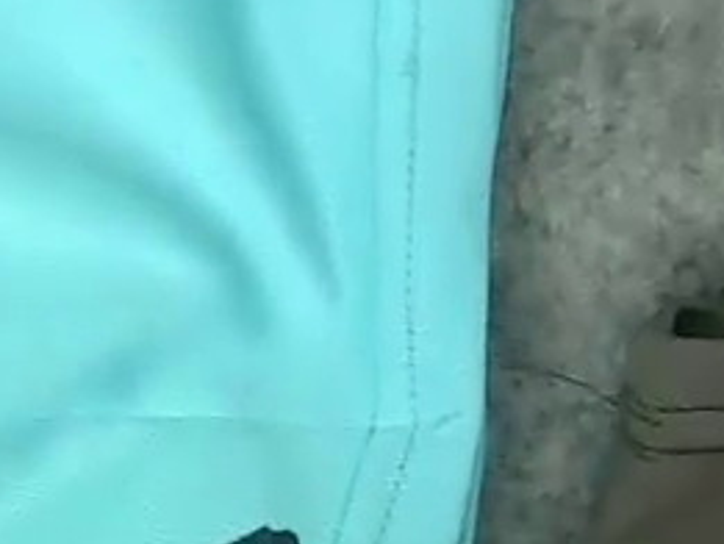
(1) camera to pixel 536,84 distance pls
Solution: 19.0 cm
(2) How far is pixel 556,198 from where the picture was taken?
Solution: 19.4 cm
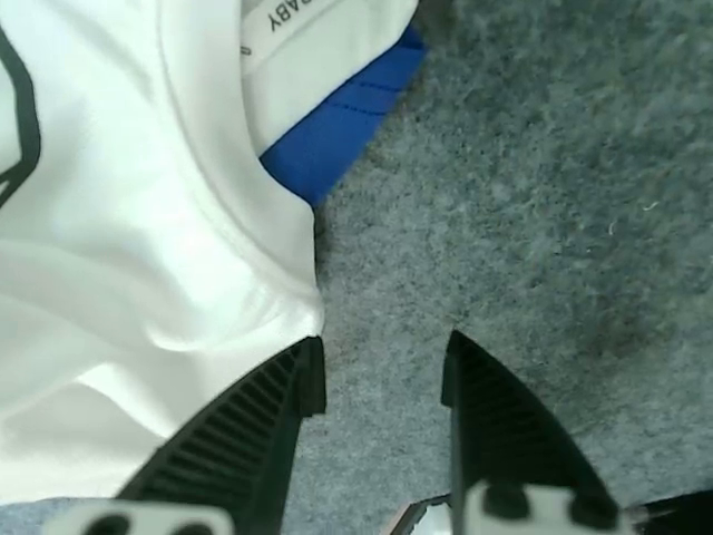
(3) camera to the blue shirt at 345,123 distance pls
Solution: 13.1 cm
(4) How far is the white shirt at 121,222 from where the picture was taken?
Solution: 12.4 cm
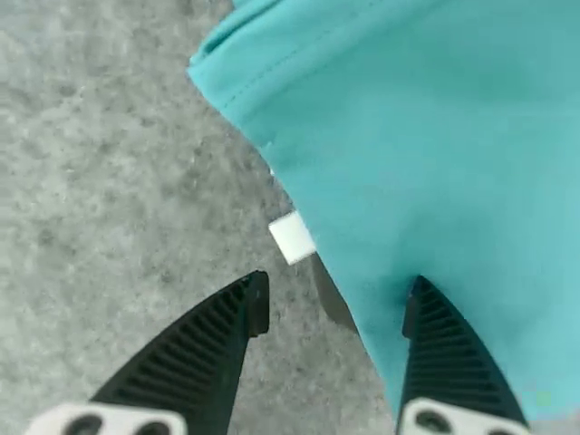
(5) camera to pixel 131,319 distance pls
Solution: 18.1 cm
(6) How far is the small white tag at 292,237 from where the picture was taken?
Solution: 15.9 cm
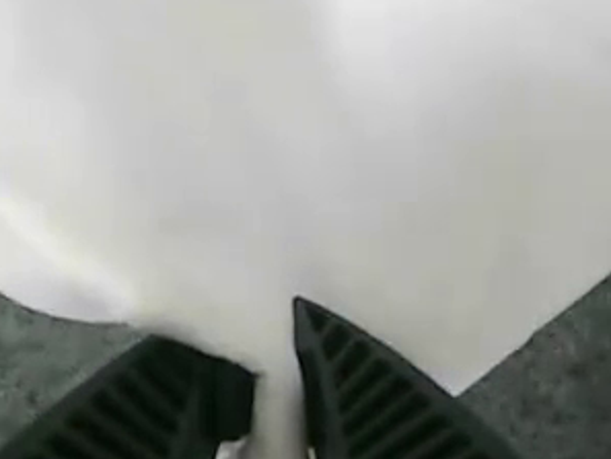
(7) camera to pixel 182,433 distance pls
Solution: 10.4 cm
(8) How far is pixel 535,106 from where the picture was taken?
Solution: 14.6 cm
